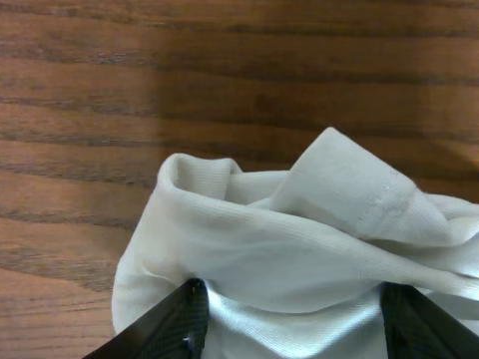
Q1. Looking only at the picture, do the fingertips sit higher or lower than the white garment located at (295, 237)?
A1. The fingertips are lower in the picture.

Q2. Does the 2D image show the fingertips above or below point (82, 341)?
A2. In the 2D image, the fingertips are above point (82, 341).

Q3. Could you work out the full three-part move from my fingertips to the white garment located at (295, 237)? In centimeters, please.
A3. Move 0.3 centimeters to the right, 2.5 centimeters up and 0.6 centimeters back.

